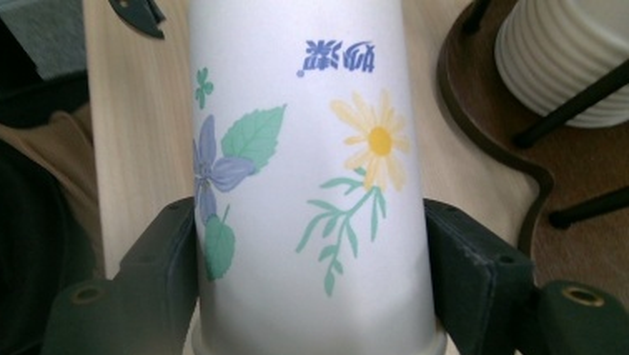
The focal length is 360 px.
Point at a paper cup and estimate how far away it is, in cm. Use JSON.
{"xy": [318, 329], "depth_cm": 5.8}
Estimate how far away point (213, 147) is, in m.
0.066
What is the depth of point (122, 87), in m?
0.198
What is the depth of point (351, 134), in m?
0.061
